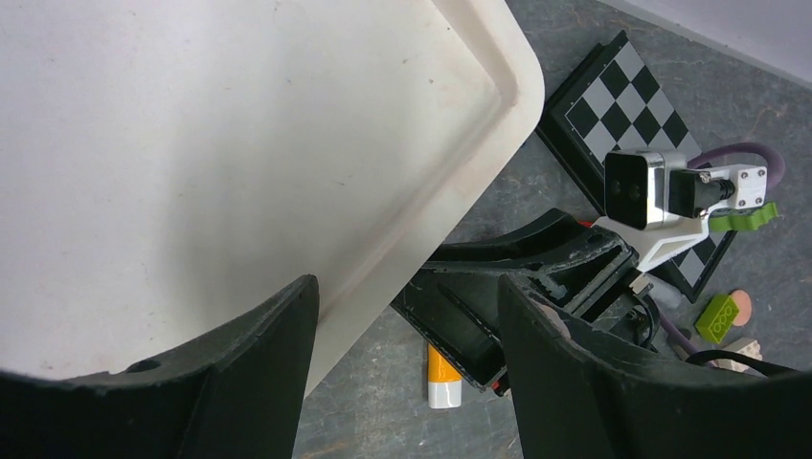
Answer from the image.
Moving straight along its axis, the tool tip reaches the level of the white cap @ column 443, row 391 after 5.8 centimeters.
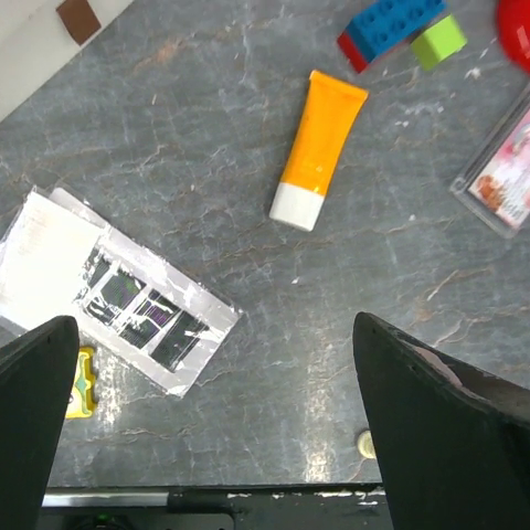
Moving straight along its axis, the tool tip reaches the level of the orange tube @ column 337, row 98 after 24.5 centimeters.
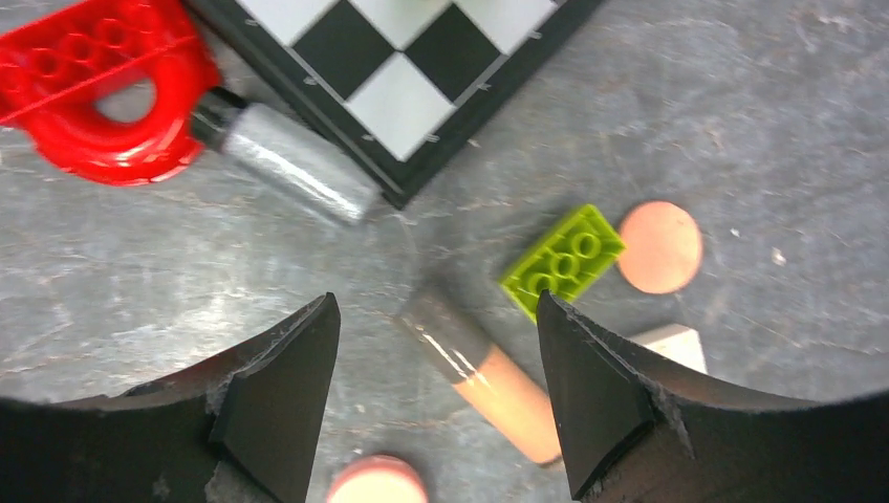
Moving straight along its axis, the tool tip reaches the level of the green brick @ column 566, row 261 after 6.8 centimeters.
